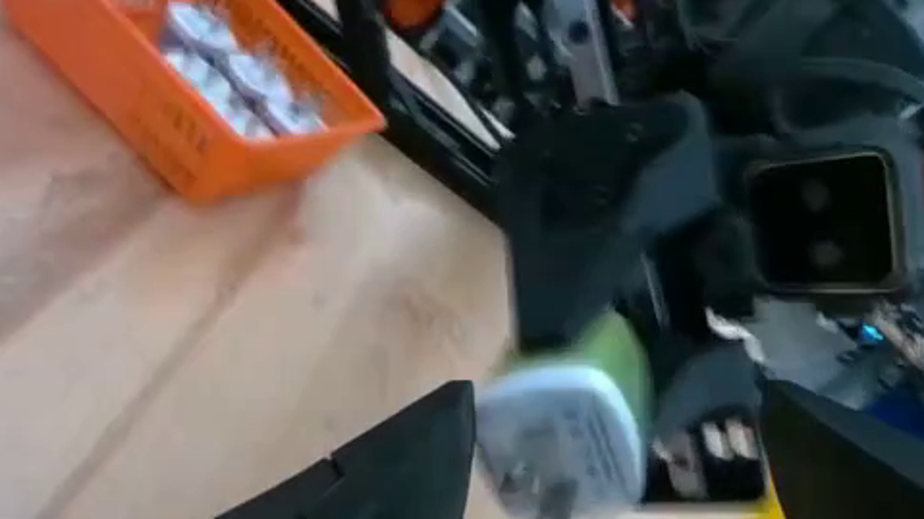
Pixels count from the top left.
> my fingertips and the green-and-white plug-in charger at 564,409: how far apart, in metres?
0.010 m
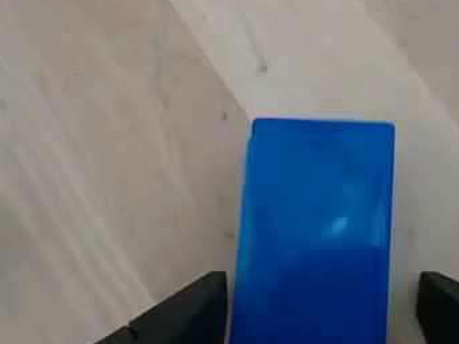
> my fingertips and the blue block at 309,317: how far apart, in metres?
0.024 m
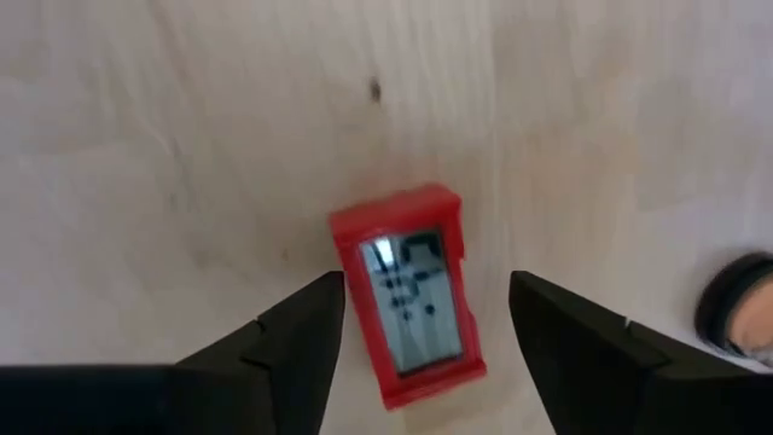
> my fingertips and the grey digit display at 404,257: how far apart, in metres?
0.010 m
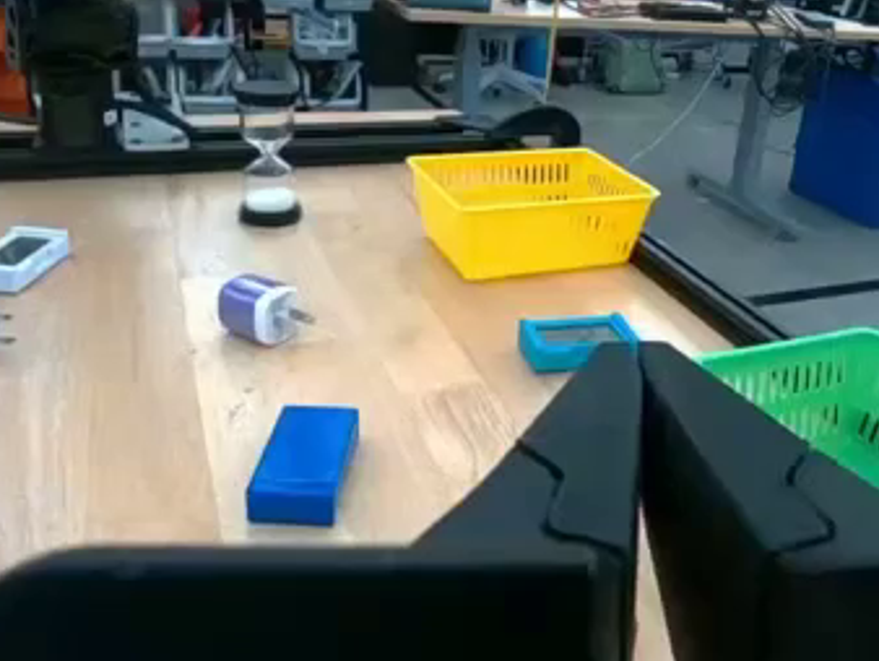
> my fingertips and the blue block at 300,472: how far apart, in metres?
0.273 m
